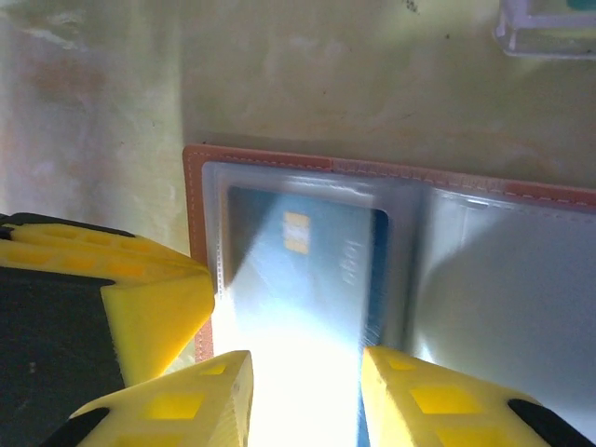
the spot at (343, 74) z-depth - 0.095 m
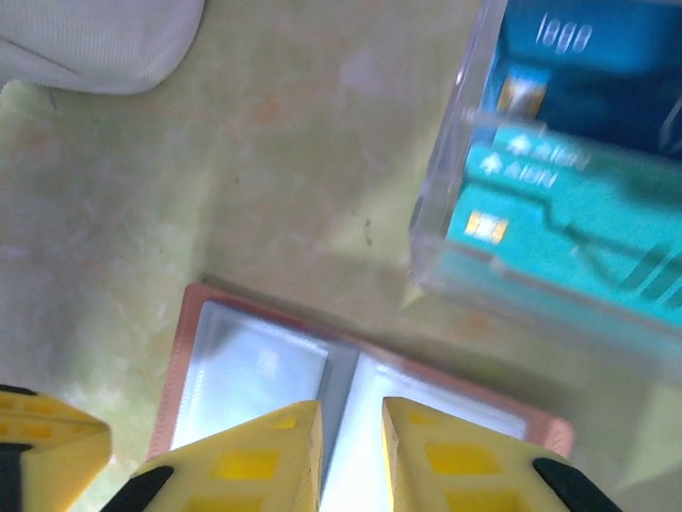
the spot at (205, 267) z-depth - 0.189 m
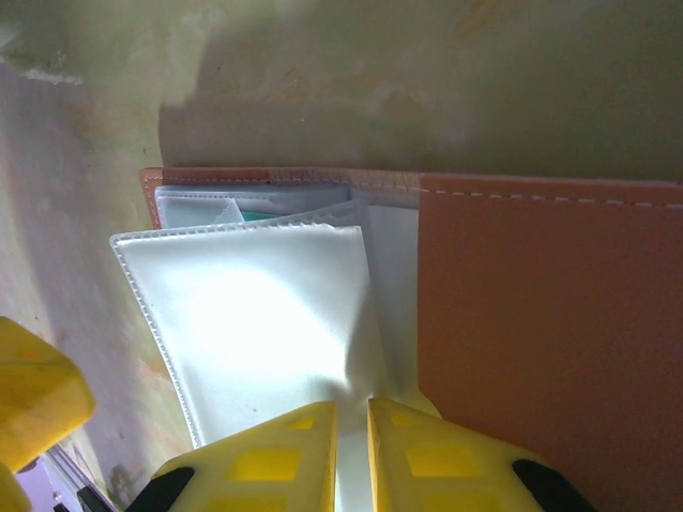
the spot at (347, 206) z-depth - 0.083 m
